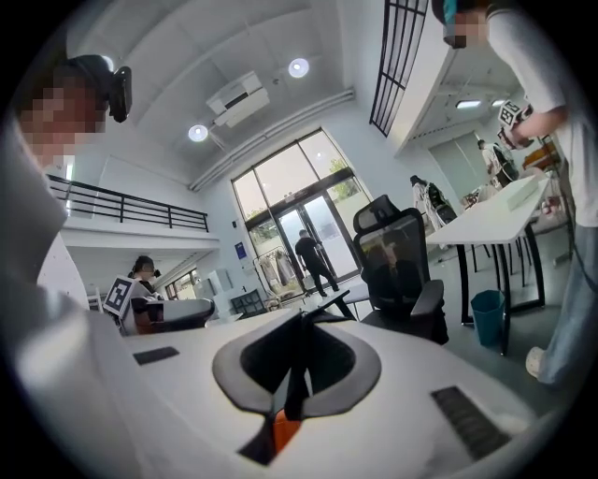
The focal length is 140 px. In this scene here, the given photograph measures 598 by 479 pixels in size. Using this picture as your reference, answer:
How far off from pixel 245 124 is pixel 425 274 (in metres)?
5.64

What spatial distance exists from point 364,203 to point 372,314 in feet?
10.72

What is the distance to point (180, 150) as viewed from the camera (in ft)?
11.40

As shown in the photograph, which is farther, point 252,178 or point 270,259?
point 252,178

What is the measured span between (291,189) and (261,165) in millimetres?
1491

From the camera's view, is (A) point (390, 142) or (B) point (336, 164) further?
(B) point (336, 164)

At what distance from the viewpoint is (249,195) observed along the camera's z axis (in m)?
4.36

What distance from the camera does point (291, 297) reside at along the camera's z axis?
3.70 meters

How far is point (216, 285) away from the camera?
368.8cm

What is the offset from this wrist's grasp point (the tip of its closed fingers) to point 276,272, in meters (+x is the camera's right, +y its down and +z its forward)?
(-0.655, 0.905, 3.518)

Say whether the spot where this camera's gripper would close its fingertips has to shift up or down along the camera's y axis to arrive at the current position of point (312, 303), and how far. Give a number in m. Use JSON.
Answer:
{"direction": "down", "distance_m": 1.657}

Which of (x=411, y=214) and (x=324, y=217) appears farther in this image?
(x=324, y=217)

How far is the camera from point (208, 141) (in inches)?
148.17

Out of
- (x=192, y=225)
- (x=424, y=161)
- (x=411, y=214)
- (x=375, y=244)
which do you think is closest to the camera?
(x=411, y=214)

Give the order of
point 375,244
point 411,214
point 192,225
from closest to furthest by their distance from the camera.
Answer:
point 411,214, point 375,244, point 192,225

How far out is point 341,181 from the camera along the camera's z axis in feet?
12.23

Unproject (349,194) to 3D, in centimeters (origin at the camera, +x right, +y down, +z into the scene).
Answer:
(132.5, -114.8, 367.5)

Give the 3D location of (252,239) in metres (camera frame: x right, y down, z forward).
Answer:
(-1.483, 0.115, 4.197)

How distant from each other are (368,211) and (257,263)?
3462 mm

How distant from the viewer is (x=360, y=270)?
136.28 inches

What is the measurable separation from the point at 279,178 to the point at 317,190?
1.27m

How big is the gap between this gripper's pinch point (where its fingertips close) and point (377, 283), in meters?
0.96

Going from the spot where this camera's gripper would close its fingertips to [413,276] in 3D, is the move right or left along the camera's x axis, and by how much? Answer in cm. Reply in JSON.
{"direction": "right", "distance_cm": 63.3}

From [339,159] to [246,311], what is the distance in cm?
514.4

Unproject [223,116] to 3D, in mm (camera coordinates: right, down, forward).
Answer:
(-2096, -3237, 2869)

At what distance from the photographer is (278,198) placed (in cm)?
411.2

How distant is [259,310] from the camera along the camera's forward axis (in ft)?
11.76
